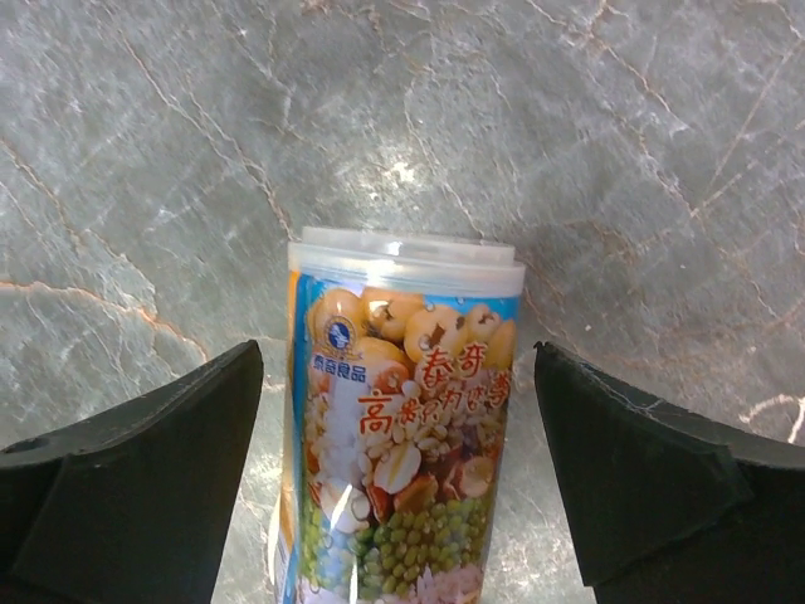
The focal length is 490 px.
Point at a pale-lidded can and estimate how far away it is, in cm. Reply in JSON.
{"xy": [404, 327], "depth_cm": 11.1}
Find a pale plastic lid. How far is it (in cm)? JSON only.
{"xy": [409, 263], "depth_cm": 11.1}
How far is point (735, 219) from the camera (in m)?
0.163
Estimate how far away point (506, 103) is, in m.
0.164
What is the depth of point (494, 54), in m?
0.162
